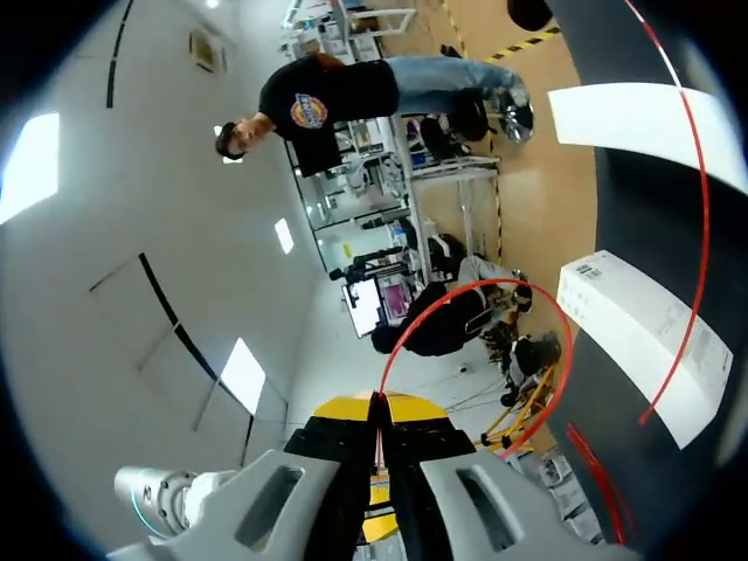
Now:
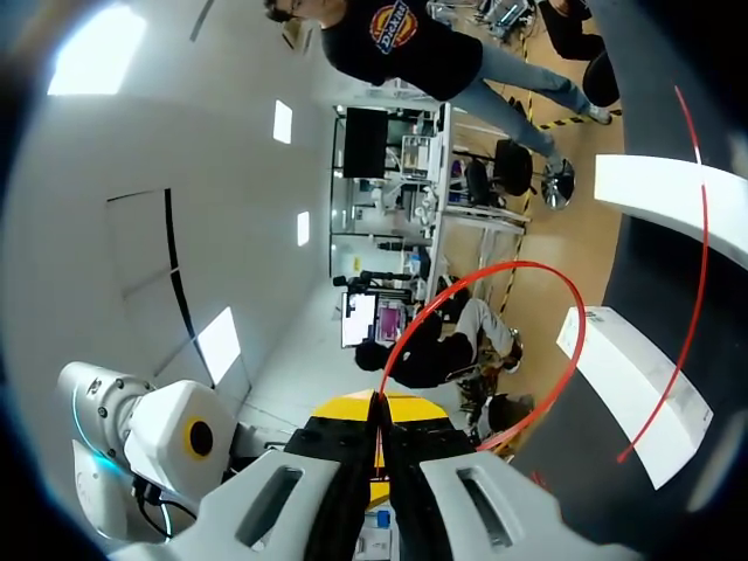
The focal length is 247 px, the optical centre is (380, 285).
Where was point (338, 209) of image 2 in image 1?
[312, 205]
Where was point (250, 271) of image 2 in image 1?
[248, 296]
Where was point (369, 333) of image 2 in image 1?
[380, 316]
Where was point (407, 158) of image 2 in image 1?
[358, 137]
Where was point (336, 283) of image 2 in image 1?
[333, 277]
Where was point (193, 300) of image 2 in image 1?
[204, 346]
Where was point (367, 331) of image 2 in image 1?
[377, 314]
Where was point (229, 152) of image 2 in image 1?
[187, 193]
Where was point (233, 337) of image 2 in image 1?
[254, 364]
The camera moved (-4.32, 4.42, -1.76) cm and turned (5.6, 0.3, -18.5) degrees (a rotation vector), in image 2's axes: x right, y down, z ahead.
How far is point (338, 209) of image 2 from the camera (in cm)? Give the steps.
Match in image 1: (312, 205)
Lens distortion: small
Corrected for the turn = (312, 205) rotated by (-5.6, -0.3, 18.5) degrees = (337, 214)
Disparity in y = 214 − 209 = 5 px, too small to triangulate
Depth ≈ 549.4 cm
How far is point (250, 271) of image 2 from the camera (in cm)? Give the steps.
Match in image 1: (248, 296)
Lens distortion: too large to triangulate
Depth ≈ 267.5 cm
